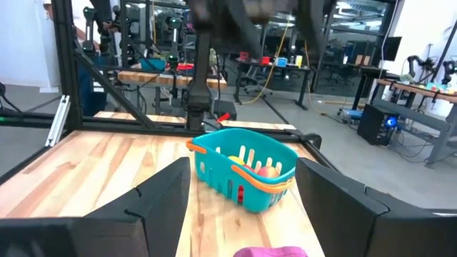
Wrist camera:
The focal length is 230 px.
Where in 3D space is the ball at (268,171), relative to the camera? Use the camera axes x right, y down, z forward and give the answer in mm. (88, 97, 512)
